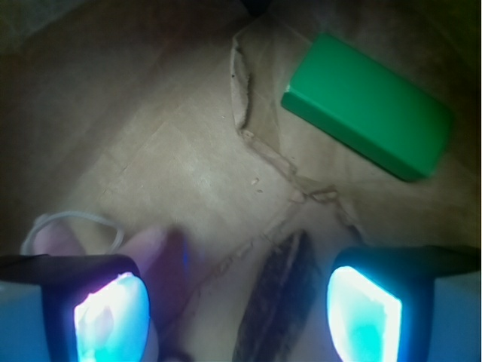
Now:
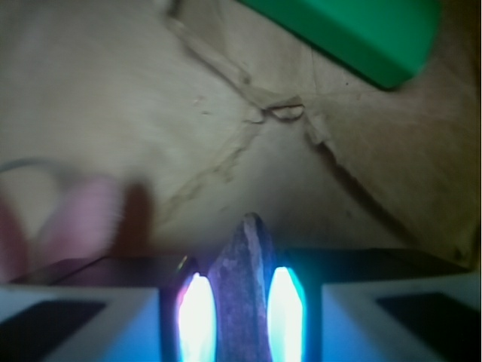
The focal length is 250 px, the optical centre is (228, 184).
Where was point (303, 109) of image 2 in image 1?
[336, 194]
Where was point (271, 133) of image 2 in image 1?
[310, 210]
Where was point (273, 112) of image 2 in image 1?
[313, 196]
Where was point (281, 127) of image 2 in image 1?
[318, 207]
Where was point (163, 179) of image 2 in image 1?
[222, 240]
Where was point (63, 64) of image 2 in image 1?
[153, 146]
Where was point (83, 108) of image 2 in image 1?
[166, 181]
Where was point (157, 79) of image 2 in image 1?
[224, 164]
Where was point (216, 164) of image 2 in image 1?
[265, 232]
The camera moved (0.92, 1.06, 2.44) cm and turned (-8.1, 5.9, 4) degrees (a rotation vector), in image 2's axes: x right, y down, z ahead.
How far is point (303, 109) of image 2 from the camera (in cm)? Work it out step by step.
In image 1: (336, 194)
Lens distortion: small
Corrected for the turn = (336, 194) rotated by (8.1, -5.9, -4) degrees = (306, 152)
Shift in y = 152 − 109 = 43 px
Pixels from centre = 152 − 184 = -32 px
Depth = (focal length × move down − pixels from centre × move ahead) ÷ shift = (250 × 1.06 − (-32) × 2.44) ÷ 43 = (265 − (-78.08)) ÷ 43 = 343.08 ÷ 43 = 8.0 cm
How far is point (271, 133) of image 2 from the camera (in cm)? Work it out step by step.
In image 1: (310, 210)
Lens distortion: small
Corrected for the turn = (310, 210) rotated by (8.1, -5.9, -4) degrees = (282, 170)
Shift in y = 170 − 133 = 37 px
Pixels from centre = 170 − 184 = -14 px
Depth = (focal length × move down − pixels from centre × move ahead) ÷ shift = (250 × 1.06 − (-14) × 2.44) ÷ 37 = (265 − (-34.16)) ÷ 37 = 299.16 ÷ 37 = 8.1 cm
